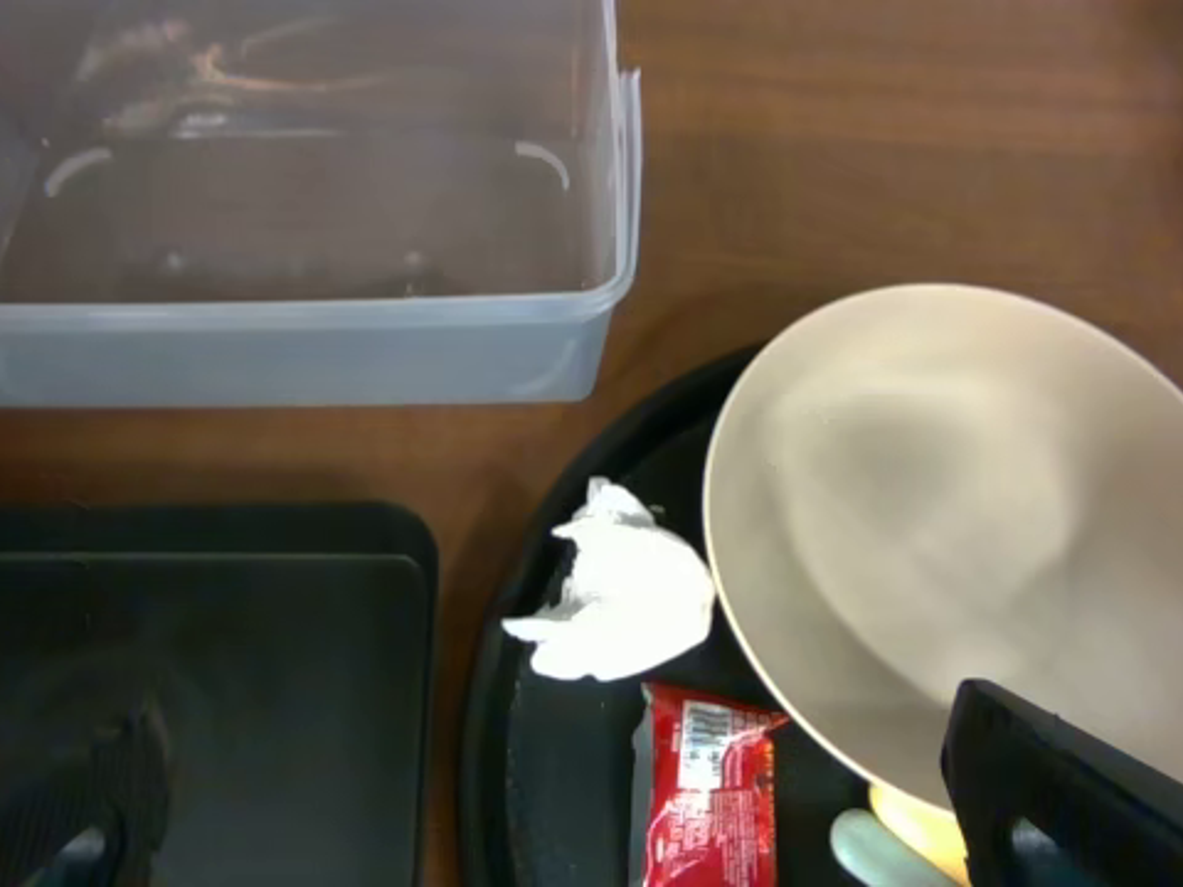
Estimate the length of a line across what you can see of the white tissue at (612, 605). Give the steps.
True span ≈ 7.1 cm
Endpoints: (557, 679), (668, 531)
Span in the image = √((668 − 557)² + (679 − 531)²) = 185 px
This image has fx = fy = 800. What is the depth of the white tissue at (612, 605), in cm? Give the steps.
Depth = focal length × true span / span in the image = 800 × 7.1 / 185 = 30.7 cm
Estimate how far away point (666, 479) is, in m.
0.345
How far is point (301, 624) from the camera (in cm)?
32.1
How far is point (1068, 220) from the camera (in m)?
0.409
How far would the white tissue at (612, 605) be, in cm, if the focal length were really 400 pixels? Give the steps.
Depth = focal length × true span / span in the image = 400 × 7.1 / 185 = 15.4 cm
